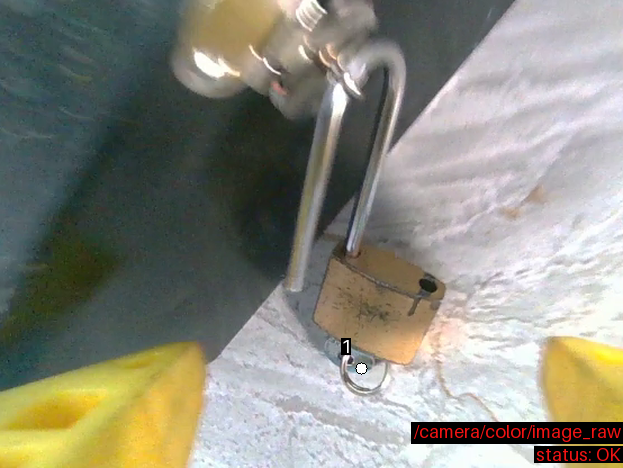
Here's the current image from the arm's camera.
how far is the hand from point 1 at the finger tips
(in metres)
approximately 0.041 m
